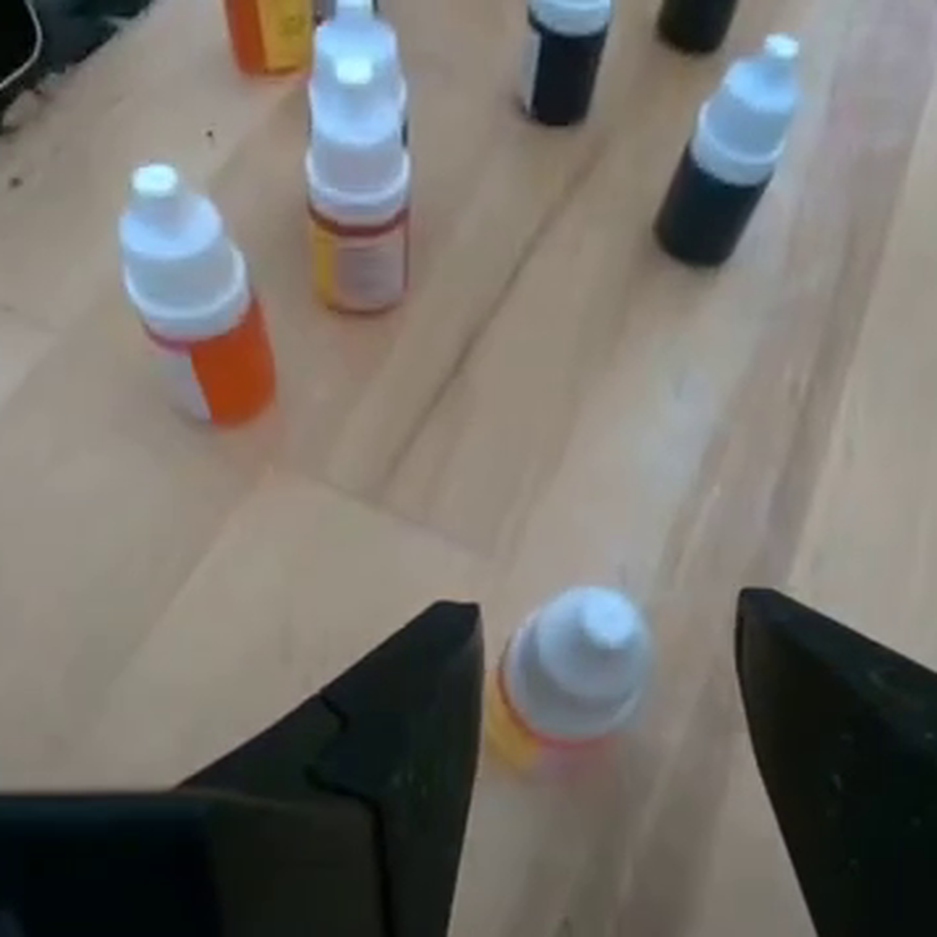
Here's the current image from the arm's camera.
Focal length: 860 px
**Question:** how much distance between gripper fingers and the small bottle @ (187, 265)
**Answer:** about 7.8 cm

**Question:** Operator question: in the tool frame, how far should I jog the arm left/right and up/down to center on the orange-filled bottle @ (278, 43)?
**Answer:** 6.8 cm left / 7.9 cm up

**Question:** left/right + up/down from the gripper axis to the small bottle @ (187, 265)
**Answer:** 6.0 cm left / 4.0 cm up

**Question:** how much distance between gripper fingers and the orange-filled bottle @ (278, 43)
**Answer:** about 15.7 cm

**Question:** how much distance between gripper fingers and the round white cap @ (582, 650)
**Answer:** about 1.2 cm

